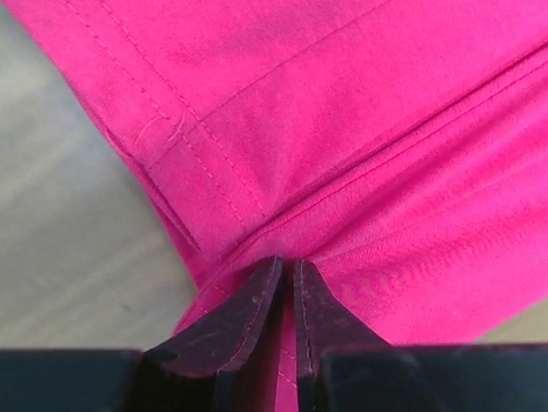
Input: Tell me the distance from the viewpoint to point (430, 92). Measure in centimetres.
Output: 13.4cm
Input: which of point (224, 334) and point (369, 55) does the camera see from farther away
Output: point (369, 55)
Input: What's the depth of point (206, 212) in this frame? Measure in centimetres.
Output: 13.9cm
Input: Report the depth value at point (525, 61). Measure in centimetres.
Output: 13.2cm
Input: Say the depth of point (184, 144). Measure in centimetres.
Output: 13.3cm
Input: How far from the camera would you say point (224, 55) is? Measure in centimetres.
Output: 12.8cm
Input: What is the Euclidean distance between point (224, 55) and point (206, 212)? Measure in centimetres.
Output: 4.5cm
